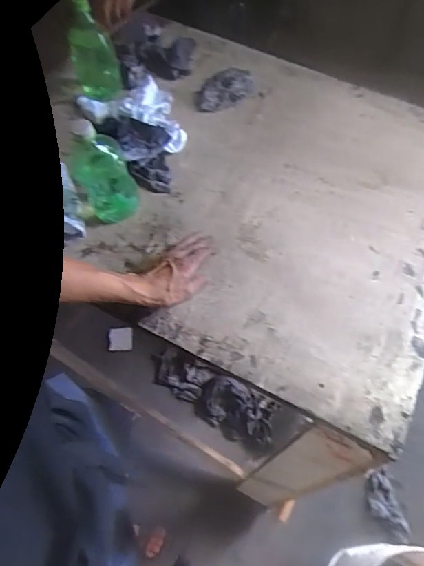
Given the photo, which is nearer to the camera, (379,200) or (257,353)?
(257,353)

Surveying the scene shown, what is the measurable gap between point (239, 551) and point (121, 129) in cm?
117.5

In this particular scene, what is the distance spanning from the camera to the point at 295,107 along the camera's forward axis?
1073mm

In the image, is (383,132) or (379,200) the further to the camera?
(383,132)

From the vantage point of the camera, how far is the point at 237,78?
1.084 meters

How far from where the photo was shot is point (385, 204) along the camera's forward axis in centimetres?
89.6

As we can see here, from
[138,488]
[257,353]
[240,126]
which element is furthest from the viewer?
[138,488]

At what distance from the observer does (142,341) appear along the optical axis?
1546 mm

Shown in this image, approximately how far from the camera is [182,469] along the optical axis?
1408 mm

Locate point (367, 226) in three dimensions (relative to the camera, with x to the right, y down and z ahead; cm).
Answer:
(30.0, -10.8, 85.5)

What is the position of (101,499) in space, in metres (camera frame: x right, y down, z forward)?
(-0.125, 0.245, 0.504)

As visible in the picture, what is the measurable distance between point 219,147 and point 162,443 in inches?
37.62

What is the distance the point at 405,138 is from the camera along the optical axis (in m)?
1.036

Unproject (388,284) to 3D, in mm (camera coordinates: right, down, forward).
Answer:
(312, 3, 785)

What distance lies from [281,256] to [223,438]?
2.716ft

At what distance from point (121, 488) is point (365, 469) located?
39.1 cm

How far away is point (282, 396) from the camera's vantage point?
66.8cm

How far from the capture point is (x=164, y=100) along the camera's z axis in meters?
1.000

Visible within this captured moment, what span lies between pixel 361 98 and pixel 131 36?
580mm

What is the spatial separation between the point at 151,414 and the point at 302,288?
2.152 feet

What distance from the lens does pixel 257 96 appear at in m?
1.046

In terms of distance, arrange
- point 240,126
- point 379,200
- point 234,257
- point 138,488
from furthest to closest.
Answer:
point 138,488 > point 240,126 > point 379,200 > point 234,257

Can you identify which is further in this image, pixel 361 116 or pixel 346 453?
pixel 361 116
